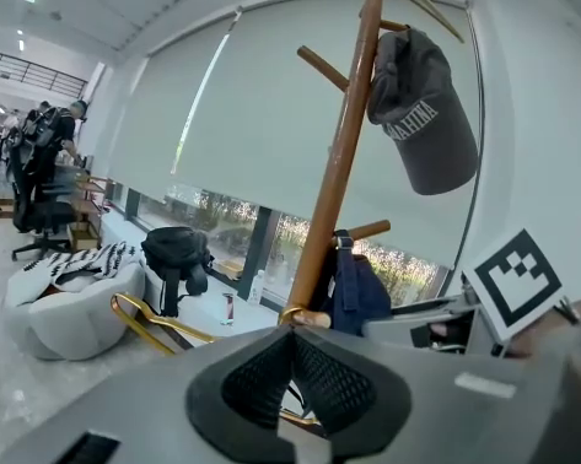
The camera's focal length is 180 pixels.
Depth of the coat stand at (x=339, y=185) from the viewer, in meters? Answer in JSON. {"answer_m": 0.223}
How much farther than the grey cap at (x=425, y=117) is point (x=148, y=241) from the camera, in meters? Answer in JSON. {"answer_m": 0.637}
Would point (x=332, y=338) be more than 0.2 metres from the camera in this shot? Answer in JSON. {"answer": false}
